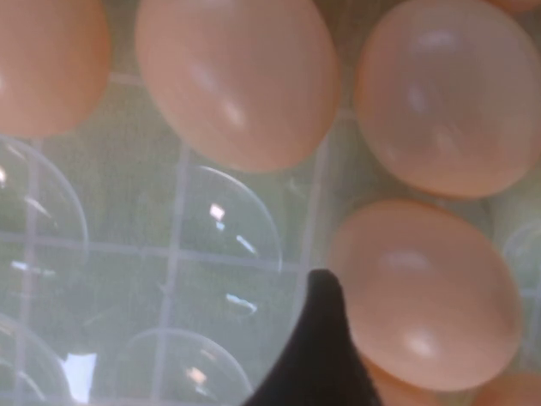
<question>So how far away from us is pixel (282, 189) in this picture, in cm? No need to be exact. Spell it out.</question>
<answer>Fifteen centimetres.</answer>
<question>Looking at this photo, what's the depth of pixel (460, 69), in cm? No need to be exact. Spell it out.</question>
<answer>Twelve centimetres.</answer>
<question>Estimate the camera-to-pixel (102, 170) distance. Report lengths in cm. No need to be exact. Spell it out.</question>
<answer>Fifteen centimetres.</answer>
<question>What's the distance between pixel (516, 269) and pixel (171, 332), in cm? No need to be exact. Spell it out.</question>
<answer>Eleven centimetres.</answer>
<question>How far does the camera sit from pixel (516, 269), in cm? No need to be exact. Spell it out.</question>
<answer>Sixteen centimetres.</answer>
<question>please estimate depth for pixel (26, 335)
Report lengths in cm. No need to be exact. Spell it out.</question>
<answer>Fifteen centimetres.</answer>
